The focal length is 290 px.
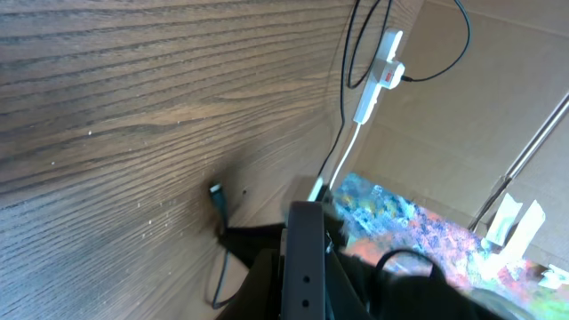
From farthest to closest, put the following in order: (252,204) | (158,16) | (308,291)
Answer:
(252,204)
(158,16)
(308,291)

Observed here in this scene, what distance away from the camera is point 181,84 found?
171mm

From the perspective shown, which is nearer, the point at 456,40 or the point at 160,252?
the point at 160,252

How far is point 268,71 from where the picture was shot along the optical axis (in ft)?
0.821

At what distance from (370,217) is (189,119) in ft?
3.457

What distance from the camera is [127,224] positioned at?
0.184 meters

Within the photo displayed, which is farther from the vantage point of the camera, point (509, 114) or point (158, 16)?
point (509, 114)

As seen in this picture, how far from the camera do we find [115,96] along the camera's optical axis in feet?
0.450

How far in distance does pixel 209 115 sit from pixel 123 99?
70mm

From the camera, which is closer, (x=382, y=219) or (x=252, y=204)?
(x=252, y=204)

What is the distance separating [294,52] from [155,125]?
161 mm

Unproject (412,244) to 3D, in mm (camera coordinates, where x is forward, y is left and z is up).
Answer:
(1088, -480, -319)

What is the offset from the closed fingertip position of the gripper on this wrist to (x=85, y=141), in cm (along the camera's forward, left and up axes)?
(3.9, 9.3, 4.2)

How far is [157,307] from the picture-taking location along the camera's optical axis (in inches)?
10.46

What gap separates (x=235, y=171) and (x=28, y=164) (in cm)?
17.1

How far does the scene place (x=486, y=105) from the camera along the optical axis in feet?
2.710

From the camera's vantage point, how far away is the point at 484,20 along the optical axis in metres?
0.773

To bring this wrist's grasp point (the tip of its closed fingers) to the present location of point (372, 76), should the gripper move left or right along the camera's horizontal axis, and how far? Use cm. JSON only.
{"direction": "right", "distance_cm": 18.3}

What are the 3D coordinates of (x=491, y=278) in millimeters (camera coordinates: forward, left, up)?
(989, -713, -409)

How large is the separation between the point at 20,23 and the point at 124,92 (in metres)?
0.047

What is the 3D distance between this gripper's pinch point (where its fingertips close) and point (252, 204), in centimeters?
26.6

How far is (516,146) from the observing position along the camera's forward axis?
0.825 m

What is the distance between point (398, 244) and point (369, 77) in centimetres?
75.7

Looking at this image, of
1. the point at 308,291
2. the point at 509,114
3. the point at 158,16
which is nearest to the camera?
the point at 308,291

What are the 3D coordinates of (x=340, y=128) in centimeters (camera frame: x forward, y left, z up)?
(59.0, -11.2, 6.5)

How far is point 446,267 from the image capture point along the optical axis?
3.456 ft

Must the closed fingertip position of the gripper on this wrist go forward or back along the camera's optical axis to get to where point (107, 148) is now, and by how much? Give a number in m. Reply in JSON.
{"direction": "forward", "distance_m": 0.051}
